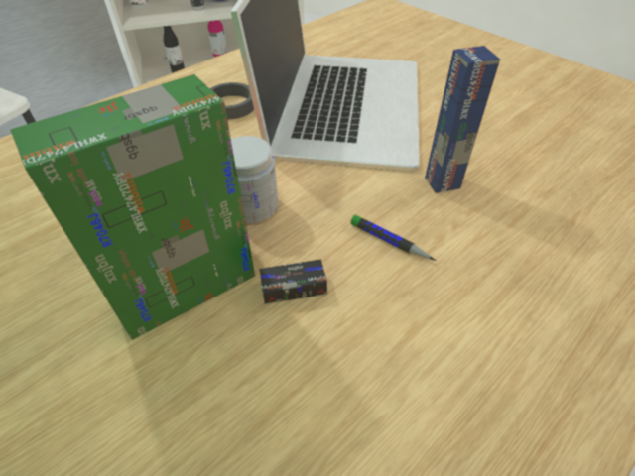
From the camera's viewpoint, is the spot at (615, 431) closer in than the spot at (443, 284)? Return a boolean. True
From the camera's viewpoint, is the spot at (34, 43) closer in than the jar at (256, 178)? Return a boolean. False
From the camera's viewpoint, is the spot at (95, 69) closer in than the box at (460, 116)? Return a boolean. False
From the camera's viewpoint, is the marker at (388, 237) closer in than the spot at (102, 259)? Return a boolean. False
